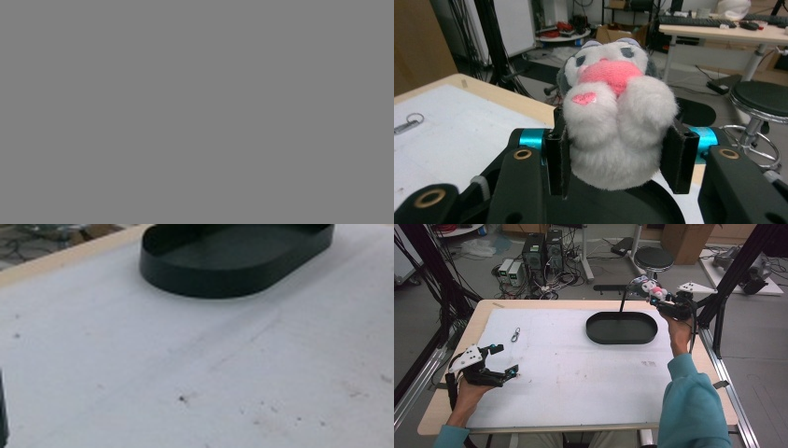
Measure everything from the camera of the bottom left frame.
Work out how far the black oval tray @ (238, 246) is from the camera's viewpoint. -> 21.0 inches.
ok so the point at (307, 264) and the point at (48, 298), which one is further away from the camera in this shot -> The point at (307, 264).
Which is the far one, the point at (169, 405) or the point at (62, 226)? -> The point at (62, 226).
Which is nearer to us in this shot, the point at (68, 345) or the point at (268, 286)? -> The point at (68, 345).
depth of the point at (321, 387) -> 11.9 inches.
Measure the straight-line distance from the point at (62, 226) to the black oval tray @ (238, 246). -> 36.0 inches.
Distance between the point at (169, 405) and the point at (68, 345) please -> 4.2 inches.
